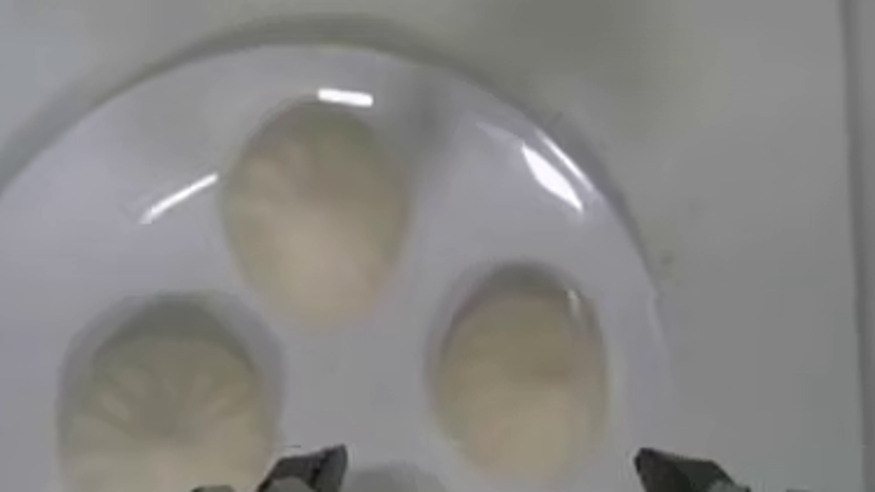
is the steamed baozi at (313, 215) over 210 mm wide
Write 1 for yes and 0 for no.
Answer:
0
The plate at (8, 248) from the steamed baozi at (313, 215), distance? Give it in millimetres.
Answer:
About 119 mm
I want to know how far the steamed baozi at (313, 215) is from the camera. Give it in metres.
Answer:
About 0.332 m
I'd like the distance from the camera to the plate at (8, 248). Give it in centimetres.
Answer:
About 29.4 cm
